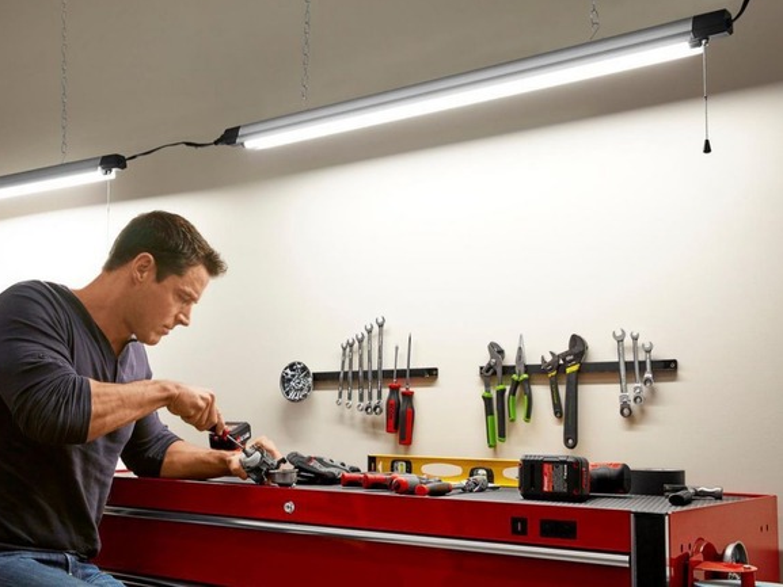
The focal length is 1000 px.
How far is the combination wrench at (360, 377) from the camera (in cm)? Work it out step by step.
Opposite edges: (360, 332), (360, 411)
Real size parallel to the image plane ≈ 28.5 cm
Apparent size = 411 - 332 = 79 px
Depth = focal length · real size / apparent size = 1000 · 28.5 / 79 = 360.8 cm
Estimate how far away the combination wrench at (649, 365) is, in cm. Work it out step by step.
Opposite edges: (648, 341), (648, 389)
Real size parallel to the image plane ≈ 14.4 cm
Apparent size = 389 - 341 = 48 px
Depth = focal length · real size / apparent size = 1000 · 14.4 / 48 = 300.0 cm
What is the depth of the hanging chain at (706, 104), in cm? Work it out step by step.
Opposite edges: (705, 40), (707, 154)
Real size parallel to the image plane ≈ 33.3 cm
Apparent size = √((707 - 705)² + (154 - 40)²) = 114 px
Depth = focal length · real size / apparent size = 1000 · 33.3 / 114 = 292.1 cm
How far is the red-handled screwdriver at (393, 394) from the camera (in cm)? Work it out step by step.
Opposite edges: (397, 345), (390, 433)
Real size parallel to the image plane ≈ 30.9 cm
Apparent size = √((397 - 390)² + (433 - 345)²) = 88 px
Depth = focal length · real size / apparent size = 1000 · 30.9 / 88 = 351.1 cm
